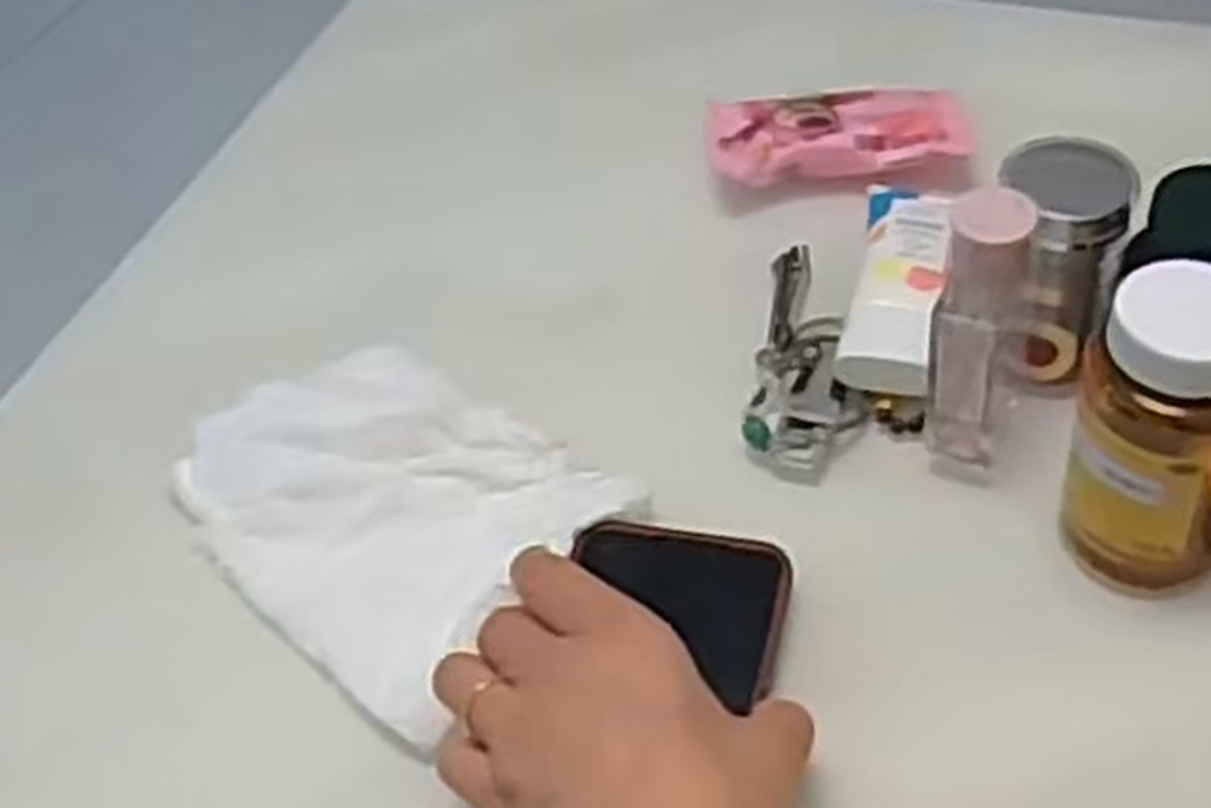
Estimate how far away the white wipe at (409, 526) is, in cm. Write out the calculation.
Opposite edges: (207, 416), (474, 652)
Actual size ≈ 13.0 cm
Apparent size = sqrt((474 - 207)^2 + (652 - 416)^2) = 356 px
Focal length ≈ 1420 px
Depth = focal length * actual size / apparent size = 1420 * 13.0 / 356 = 51.9 cm
